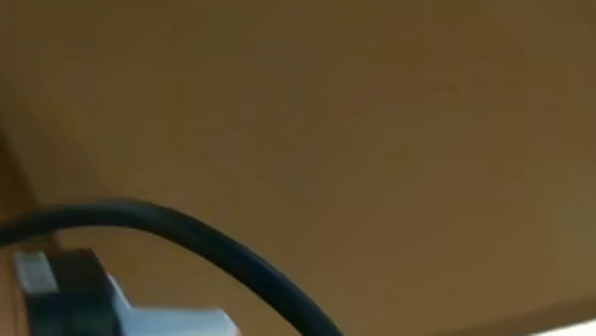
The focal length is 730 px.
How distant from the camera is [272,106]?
0.86m

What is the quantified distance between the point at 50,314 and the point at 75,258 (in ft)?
0.08

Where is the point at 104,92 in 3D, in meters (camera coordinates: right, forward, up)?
(-0.222, 0.881, 0.087)

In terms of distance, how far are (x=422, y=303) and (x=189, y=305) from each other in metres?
0.30

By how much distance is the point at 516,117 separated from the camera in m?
0.82

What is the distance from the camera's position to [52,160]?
913 millimetres

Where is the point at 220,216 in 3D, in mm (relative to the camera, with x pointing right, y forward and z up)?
(-92, 909, -59)

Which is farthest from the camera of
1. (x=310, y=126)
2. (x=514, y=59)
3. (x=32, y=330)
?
(x=310, y=126)

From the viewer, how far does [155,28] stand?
852 mm

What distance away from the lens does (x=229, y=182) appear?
2.935ft

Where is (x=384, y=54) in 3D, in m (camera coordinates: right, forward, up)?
(0.100, 0.827, 0.129)

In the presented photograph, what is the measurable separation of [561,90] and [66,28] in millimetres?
569

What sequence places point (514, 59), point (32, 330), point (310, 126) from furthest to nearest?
point (310, 126) > point (514, 59) > point (32, 330)

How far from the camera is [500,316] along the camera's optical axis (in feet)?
2.94

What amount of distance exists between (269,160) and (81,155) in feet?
0.74

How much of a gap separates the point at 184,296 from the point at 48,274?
0.75 meters

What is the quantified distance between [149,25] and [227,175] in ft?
0.64

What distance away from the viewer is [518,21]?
79.6 centimetres

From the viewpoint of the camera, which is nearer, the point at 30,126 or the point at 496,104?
the point at 496,104

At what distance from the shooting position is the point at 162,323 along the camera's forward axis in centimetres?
21.0

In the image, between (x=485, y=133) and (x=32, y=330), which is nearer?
(x=32, y=330)

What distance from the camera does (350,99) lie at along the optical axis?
2.776ft

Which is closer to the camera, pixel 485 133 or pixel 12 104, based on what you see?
pixel 485 133
